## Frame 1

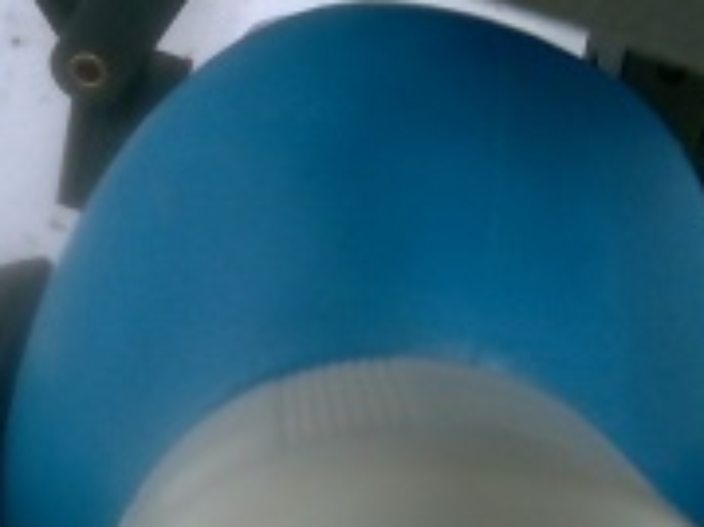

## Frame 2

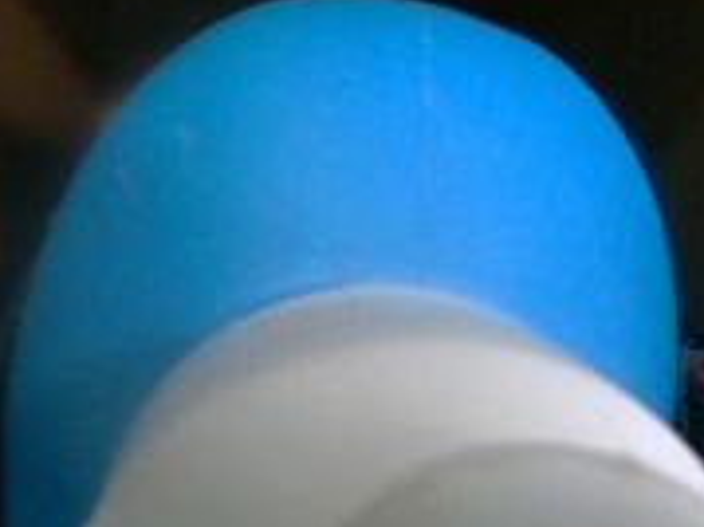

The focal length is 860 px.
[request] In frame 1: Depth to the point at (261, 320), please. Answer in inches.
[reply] 2.5 in.
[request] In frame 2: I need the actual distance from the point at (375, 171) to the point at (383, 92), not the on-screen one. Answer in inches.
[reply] 0.3 in.
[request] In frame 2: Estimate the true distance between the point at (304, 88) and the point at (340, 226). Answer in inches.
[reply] 0.5 in.
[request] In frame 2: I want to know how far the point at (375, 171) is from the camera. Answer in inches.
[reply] 2.8 in.
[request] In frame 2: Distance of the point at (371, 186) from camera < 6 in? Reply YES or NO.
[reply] YES.
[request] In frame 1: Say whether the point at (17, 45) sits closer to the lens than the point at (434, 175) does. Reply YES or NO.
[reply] NO.
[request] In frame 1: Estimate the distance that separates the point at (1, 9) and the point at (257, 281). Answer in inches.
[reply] 12.1 in.
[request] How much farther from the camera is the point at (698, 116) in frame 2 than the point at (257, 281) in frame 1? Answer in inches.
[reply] 1.4 in.
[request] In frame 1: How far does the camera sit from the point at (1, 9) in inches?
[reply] 12.7 in.
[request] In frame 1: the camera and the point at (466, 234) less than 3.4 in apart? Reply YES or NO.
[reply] YES.
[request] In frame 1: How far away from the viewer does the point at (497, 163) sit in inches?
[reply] 2.7 in.
